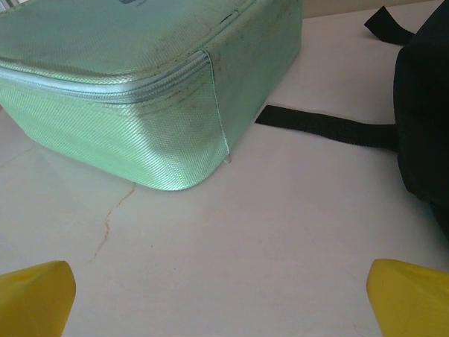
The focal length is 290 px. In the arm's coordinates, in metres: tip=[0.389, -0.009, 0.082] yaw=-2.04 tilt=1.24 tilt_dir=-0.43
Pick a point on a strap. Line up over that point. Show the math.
Strap: at (326, 125)
Going straight down, the gripper lands at: (238, 336)
Offset right in the image ≈ 0.078 m
Offset up in the image ≈ 0.143 m
Image right, in the arm's axes = (cos(yaw), sin(yaw)) = (cos(-2.04), sin(-2.04)) = (-0.452, -0.892)
Image up, in the arm's axes = (-sin(yaw), cos(yaw)) = (0.892, -0.452)
Move = offset right × image right + offset up × image up = 0.078 × (-0.452, -0.892) + 0.143 × (0.892, -0.452) = (0.092, -0.134) m
Goal = tip + move = (0.389, -0.009) + (0.092, -0.134) = (0.481, -0.143) m
Length of the move = √(0.092² + (-0.134)²) = 0.163 m
Lined up before moving (within 0.02 m)? 0.163 ≥ 0.02, so no
